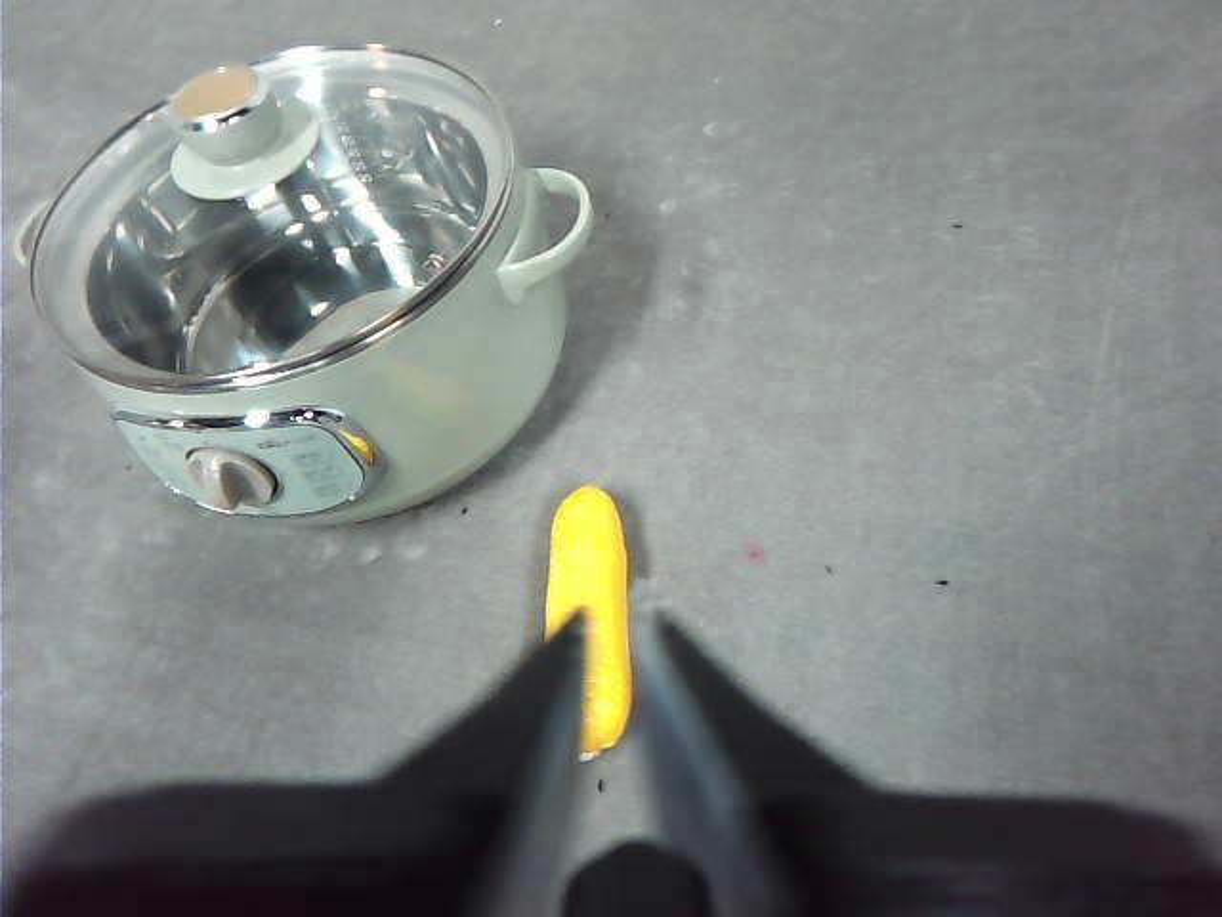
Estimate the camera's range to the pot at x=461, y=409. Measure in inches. 16.2 inches
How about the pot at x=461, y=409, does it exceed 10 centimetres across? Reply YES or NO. YES
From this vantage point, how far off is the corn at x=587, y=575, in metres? 0.396 metres
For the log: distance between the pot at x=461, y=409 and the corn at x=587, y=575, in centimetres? 10.0 centimetres
